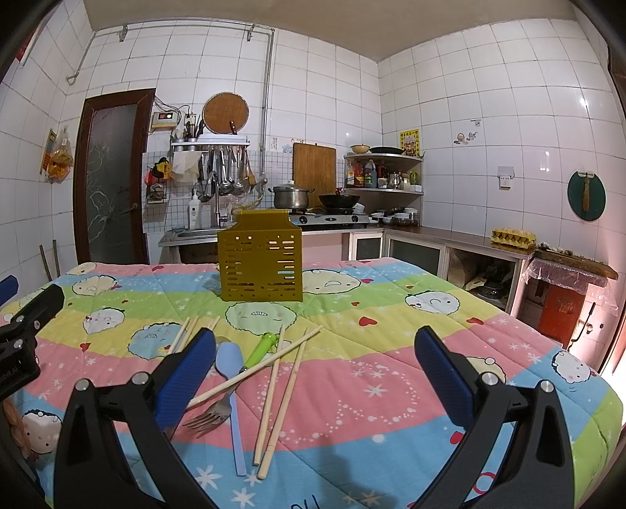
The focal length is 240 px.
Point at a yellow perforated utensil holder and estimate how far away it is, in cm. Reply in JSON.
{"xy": [261, 259], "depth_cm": 41.6}
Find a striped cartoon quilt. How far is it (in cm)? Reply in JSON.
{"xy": [391, 352], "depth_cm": 26.3}
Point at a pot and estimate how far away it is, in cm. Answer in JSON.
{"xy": [292, 198], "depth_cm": 156.0}
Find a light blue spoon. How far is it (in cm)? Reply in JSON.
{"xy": [233, 396], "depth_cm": 19.5}
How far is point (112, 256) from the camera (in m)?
1.35
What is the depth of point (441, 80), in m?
1.55
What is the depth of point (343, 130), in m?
2.10
